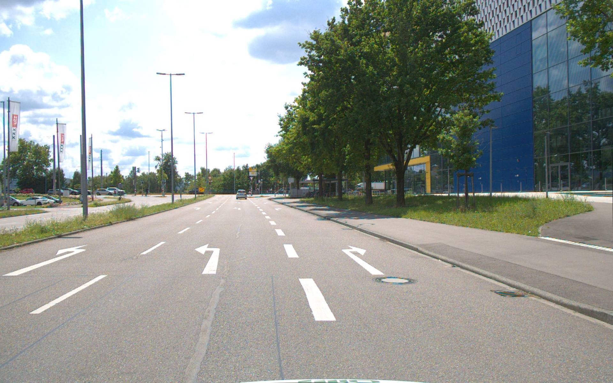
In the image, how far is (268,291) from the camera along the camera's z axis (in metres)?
7.93

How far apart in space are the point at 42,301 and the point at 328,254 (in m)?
7.03

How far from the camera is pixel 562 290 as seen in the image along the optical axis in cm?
783

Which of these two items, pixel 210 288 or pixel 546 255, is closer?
pixel 210 288

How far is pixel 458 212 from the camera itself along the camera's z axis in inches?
932

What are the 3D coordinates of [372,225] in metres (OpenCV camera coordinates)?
(2.64, 1.51, 22.21)

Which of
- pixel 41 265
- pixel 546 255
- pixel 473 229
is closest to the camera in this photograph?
pixel 41 265

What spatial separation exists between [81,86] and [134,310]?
1827 cm

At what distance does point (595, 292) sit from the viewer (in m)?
7.50

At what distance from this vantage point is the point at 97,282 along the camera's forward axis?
8.56m

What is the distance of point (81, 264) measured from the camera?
10.7 metres

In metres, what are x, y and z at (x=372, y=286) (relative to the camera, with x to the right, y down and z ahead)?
(1.00, 1.53, 8.43)

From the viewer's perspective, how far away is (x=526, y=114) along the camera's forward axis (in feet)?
159

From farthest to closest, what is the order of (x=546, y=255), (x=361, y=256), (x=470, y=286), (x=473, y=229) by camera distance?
(x=473, y=229)
(x=361, y=256)
(x=546, y=255)
(x=470, y=286)

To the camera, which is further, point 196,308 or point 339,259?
point 339,259

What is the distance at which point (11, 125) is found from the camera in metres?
54.6

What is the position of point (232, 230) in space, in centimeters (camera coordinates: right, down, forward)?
(-302, 154, 1975)

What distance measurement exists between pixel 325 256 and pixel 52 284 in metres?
6.12

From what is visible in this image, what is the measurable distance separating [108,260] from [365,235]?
9952mm

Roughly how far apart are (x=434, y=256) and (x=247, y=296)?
6491mm

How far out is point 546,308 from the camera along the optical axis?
7.03 meters

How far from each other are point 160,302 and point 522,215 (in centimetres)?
1609

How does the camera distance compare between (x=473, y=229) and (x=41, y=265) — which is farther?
(x=473, y=229)
